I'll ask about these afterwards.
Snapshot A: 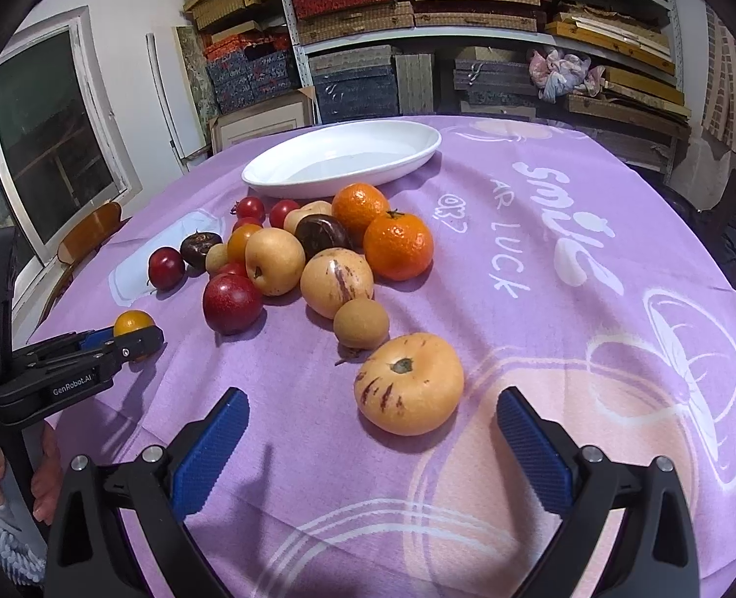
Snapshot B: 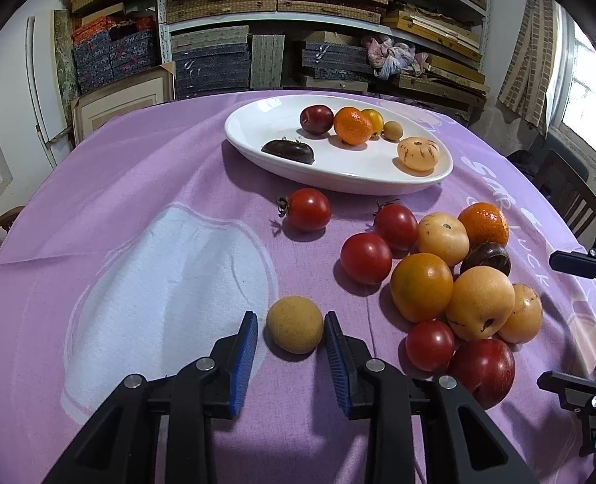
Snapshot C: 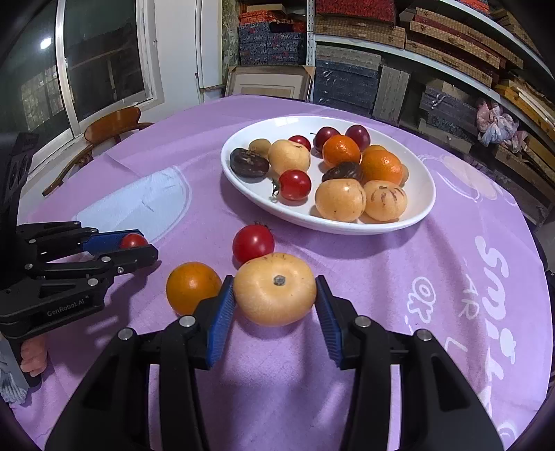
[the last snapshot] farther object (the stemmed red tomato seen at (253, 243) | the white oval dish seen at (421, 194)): the white oval dish
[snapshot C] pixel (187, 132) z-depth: 38 cm
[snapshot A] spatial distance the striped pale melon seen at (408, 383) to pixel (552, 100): 137 cm
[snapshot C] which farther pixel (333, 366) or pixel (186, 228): pixel (186, 228)
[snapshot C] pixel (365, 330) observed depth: 7 cm
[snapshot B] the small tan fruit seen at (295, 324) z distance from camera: 11 cm
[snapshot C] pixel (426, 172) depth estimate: 21 cm
